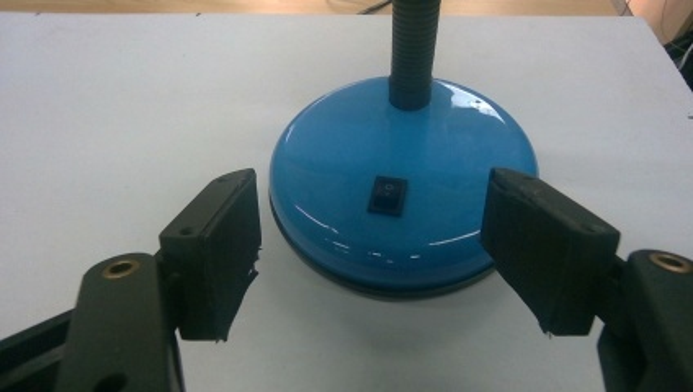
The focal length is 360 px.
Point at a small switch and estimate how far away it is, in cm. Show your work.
Pixel: (388, 191)
Edge pixels: (371, 192), (403, 198)
Apparent span = √((403 − 371)² + (198 − 192)²) = 33 px
True span ≈ 1.5 cm
Depth = focal length × true span ÷ apparent span = 360 × 1.5 ÷ 33 = 16.4 cm
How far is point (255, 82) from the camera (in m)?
0.28
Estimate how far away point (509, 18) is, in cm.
31.3
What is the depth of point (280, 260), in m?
0.18
